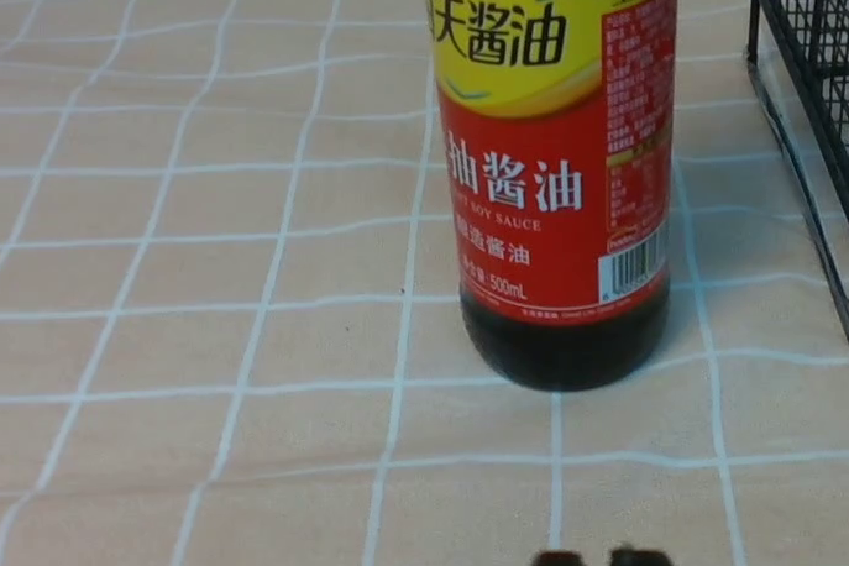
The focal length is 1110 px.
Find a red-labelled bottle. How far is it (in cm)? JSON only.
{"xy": [553, 142], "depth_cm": 27.5}
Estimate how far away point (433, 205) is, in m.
0.407
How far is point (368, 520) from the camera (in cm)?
30.0
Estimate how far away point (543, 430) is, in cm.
32.3
